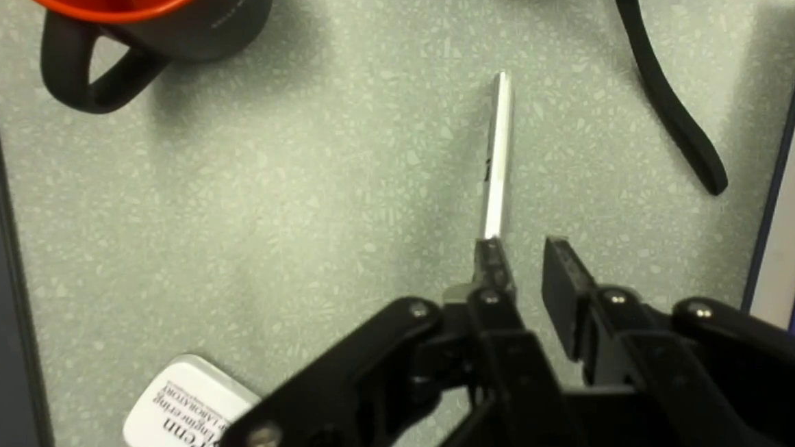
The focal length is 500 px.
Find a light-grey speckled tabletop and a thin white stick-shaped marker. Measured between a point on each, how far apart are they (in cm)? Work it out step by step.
Light-grey speckled tabletop: at (359, 176), depth ≈ 25.0 cm
Thin white stick-shaped marker: at (500, 148), depth ≈ 24.9 cm
Offset across the image ≈ 7.1 cm
Depth offset = 25.0 − 24.9 = 0.1 cm
Straight-line distance = √(offset across the image² + depth offset²) = √(7.1² + 0.1²) = 7.1 cm
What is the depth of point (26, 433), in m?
0.239
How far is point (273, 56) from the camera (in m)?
0.246
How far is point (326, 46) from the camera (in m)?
0.249
